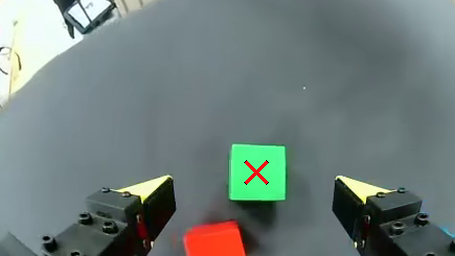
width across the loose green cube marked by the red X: 3.0 centimetres
